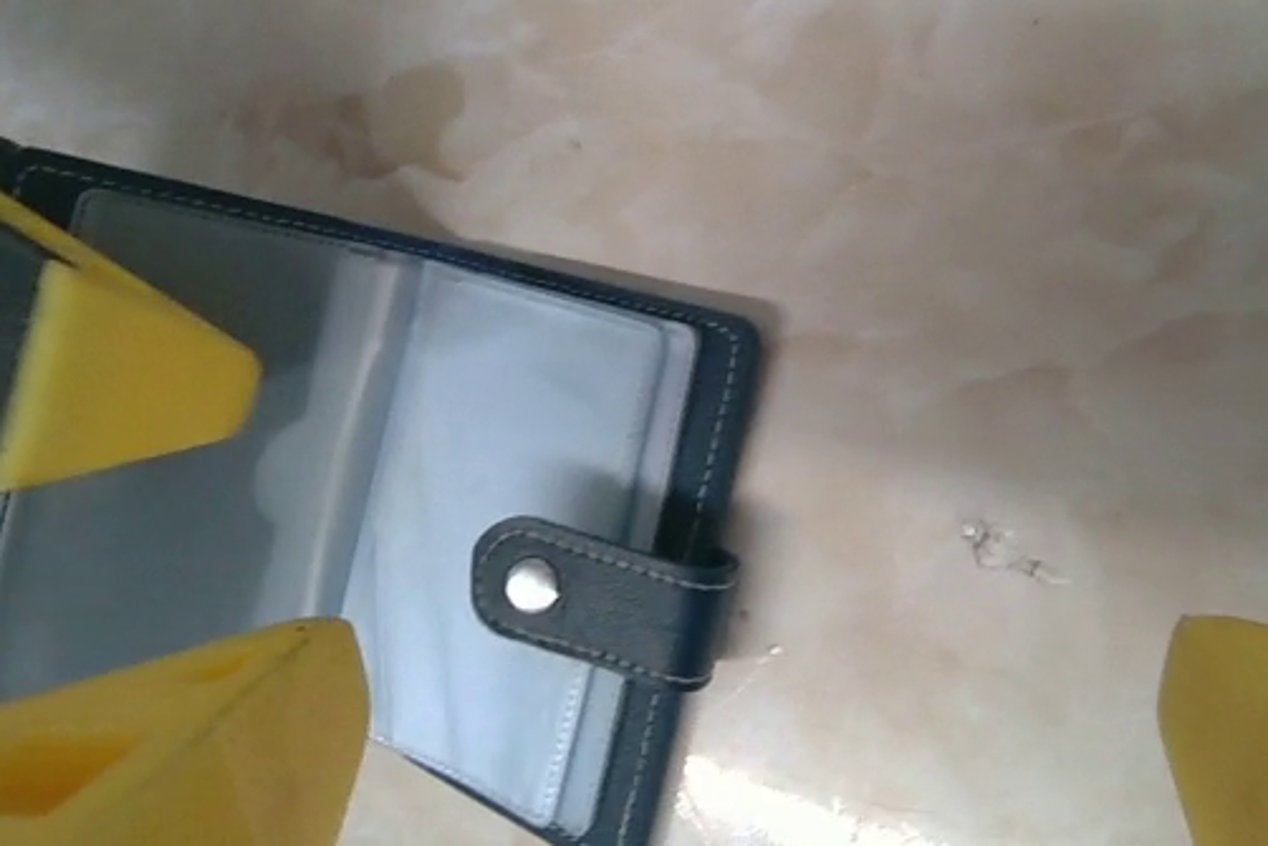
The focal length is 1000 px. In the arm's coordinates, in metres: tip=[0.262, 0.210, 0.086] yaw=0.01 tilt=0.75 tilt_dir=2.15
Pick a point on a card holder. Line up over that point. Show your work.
Card holder: at (481, 420)
Where the gripper would land: (976, 574)
Error right in the picture ≈ -0.093 m
Error up in the picture ≈ 0.027 m
Picture right, in the arm's axes = (cos(yaw), sin(yaw)) = (cos(0.01), sin(0.01)) = (1.000, 0.010)
Picture up, in the arm's axes = (-sin(yaw), cos(yaw)) = (-0.010, 1.000)
Move = error right × picture right + error up × picture up = -0.093 × (1.000, 0.010) + 0.027 × (-0.010, 1.000) = (-0.093, 0.026) m
Target = tip + move = (0.262, 0.210) + (-0.093, 0.026) = (0.169, 0.236) m
Distance to move = √((-0.093)² + 0.026²) = 0.097 m
Lined up already (within 0.02 m)? 0.097 ≥ 0.02, so no
